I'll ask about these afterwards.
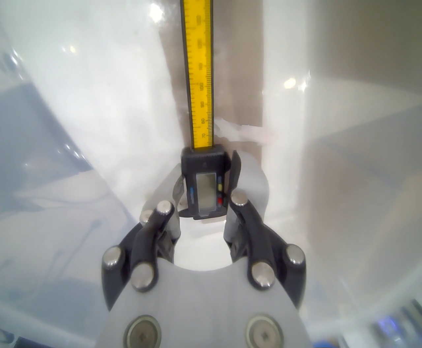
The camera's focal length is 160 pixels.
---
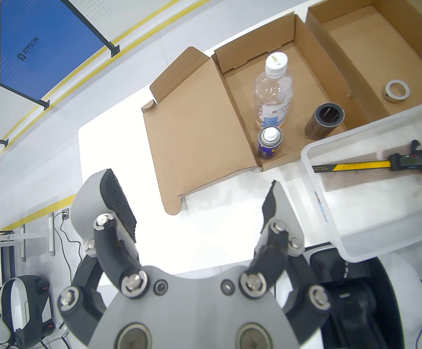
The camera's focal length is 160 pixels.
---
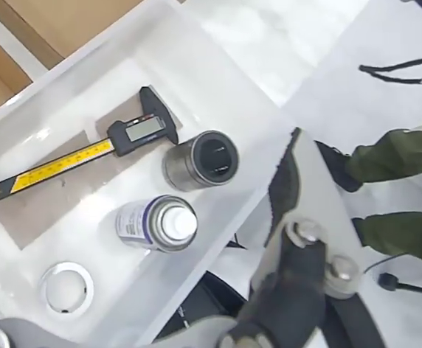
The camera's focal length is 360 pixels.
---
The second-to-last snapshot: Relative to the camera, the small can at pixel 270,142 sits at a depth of 28.3 cm.
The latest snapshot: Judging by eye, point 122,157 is 36.6 cm from the camera.
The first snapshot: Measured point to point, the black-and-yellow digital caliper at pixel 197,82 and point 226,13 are 3.9 cm apart.
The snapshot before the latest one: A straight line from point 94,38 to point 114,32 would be 26.3 cm long.
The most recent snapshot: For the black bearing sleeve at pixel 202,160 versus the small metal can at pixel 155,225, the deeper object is the black bearing sleeve.
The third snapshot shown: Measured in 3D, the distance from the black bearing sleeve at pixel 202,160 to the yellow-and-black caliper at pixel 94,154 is 10.8 cm.
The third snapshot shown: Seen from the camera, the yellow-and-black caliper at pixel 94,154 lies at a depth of 34.3 cm.
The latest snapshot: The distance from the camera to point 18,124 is 28.2 cm.
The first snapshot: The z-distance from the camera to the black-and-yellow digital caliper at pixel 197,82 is 8.9 cm.
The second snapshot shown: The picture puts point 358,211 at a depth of 30.2 cm.
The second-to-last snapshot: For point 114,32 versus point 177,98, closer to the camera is point 177,98.
